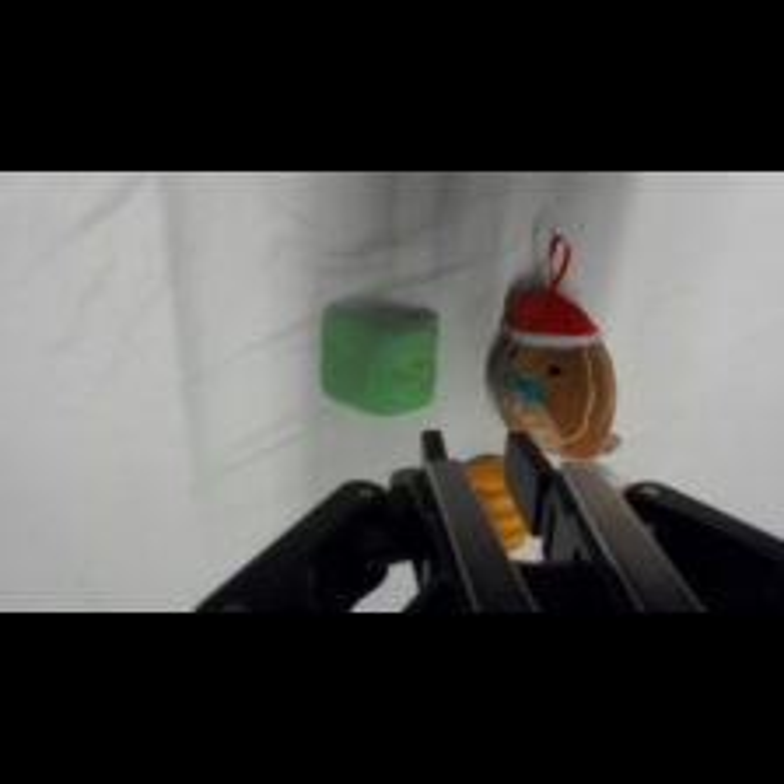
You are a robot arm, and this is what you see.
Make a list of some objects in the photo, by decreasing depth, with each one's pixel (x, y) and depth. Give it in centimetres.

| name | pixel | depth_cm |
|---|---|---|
| green cube | [376, 362] | 34.7 |
| gingerbread plush ornament | [554, 379] | 31.6 |

